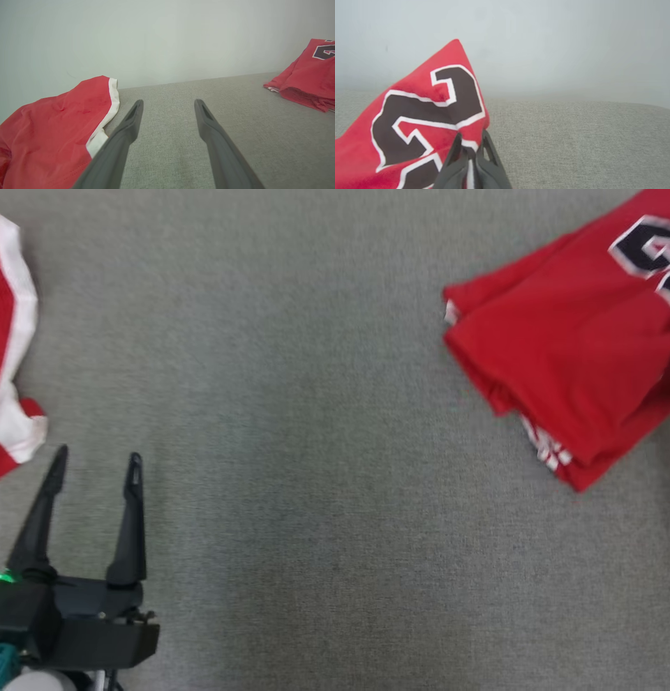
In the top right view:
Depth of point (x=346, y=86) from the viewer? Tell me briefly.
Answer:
39.3 centimetres from the camera.
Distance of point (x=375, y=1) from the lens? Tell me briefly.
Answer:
About 31.0 centimetres from the camera.
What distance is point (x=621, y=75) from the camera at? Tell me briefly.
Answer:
38.9 centimetres from the camera.
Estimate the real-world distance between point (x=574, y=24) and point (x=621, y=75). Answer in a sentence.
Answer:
They're about 13.6 centimetres apart.
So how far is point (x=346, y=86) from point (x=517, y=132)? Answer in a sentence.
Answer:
It's about 39.1 centimetres.
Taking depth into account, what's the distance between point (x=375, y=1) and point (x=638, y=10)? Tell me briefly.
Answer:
Straight line: 39.2 centimetres.
